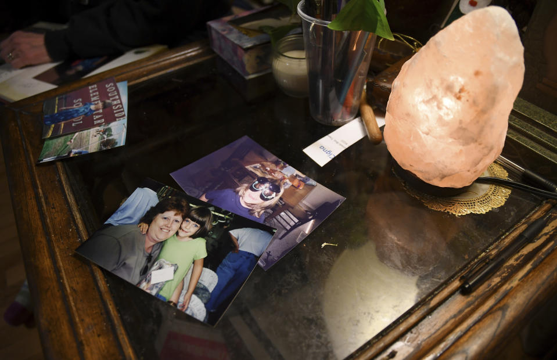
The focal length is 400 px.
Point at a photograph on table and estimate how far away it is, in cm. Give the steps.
Position in the image: (178, 249)
Edge pixels: (98, 230), (253, 266)
Size in pixels = √((253 - 98)² + (266 - 230)²) = 159 px
Real size ≈ 15.4 cm
Depth = focal length × real size / size in pixels = 400 × 15.4 / 159 = 38.7 cm
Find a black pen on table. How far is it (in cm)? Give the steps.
Position in the image: (502, 256)
Edge pixels: (461, 292), (549, 214)
Size in pixels = √((549 - 461)² + (292 - 214)²) = 118 px
Real size ≈ 10.5 cm
Depth = focal length × real size / size in pixels = 400 × 10.5 / 118 = 35.6 cm
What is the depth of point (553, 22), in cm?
39.9
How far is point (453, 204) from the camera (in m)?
0.413
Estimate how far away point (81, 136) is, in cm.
51.2
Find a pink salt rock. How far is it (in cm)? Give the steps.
Position in the image: (456, 99)
Edge pixels: (420, 177), (502, 8)
Size in pixels = √((502 - 420)² + (177 - 8)²) = 188 px
Real size ≈ 16.0 cm
Depth = focal length × real size / size in pixels = 400 × 16.0 / 188 = 34.0 cm
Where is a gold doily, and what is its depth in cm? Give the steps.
Position in the image: (469, 197)
Edge pixels: (411, 195), (510, 189)
Size in pixels = √((510 - 411)² + (195 - 189)²) = 99 px
Real size ≈ 10.3 cm
Depth = focal length × real size / size in pixels = 400 × 10.3 / 99 = 41.6 cm
